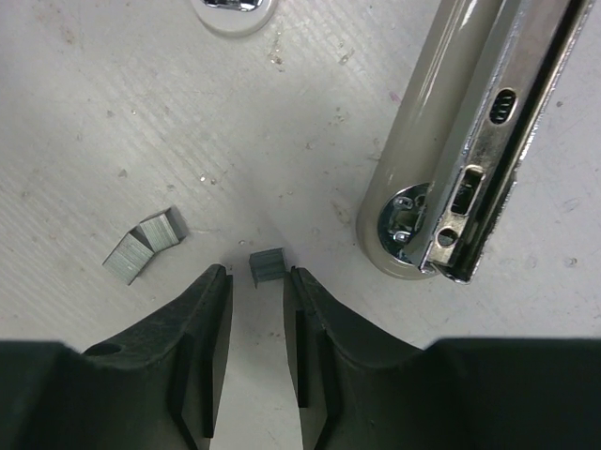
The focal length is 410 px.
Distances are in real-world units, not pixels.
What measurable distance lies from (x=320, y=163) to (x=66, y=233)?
3.89 inches

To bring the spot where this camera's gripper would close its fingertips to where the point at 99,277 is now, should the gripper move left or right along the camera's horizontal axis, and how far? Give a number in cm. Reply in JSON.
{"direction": "left", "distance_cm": 6.2}

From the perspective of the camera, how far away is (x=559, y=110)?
0.450 feet

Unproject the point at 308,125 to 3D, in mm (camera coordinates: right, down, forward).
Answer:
(2, -33, 137)

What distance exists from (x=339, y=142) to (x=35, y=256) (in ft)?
0.405

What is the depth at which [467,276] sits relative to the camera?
0.379ft

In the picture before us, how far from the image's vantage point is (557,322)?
160 mm

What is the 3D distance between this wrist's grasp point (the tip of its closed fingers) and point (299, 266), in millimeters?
16

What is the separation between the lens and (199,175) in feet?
0.464

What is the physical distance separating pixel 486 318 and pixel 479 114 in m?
0.084

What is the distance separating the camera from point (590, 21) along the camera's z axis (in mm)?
130

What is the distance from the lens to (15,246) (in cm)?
14.8

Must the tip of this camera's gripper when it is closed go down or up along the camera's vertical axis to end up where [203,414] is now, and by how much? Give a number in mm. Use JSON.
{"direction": "down", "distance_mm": 28}

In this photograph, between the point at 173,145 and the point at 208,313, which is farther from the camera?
the point at 173,145

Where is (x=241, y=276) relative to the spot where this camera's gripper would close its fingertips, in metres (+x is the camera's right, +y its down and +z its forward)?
(-0.006, 0.001, 0.004)

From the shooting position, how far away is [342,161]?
14.1 centimetres

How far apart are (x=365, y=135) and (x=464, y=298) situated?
0.071 m

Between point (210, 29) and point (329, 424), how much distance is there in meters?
0.118

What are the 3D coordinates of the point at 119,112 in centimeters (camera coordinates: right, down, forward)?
(-6.2, -3.9, 13.5)

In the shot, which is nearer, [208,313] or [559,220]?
[208,313]

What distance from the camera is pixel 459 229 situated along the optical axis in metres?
0.118

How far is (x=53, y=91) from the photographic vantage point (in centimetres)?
13.2

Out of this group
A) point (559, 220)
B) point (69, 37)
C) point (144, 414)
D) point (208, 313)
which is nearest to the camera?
point (144, 414)

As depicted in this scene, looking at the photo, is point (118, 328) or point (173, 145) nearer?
point (173, 145)

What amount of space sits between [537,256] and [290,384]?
4.12 inches

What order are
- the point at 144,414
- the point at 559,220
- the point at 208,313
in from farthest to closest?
1. the point at 559,220
2. the point at 208,313
3. the point at 144,414

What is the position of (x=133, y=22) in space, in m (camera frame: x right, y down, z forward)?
(-0.054, -0.066, 0.126)
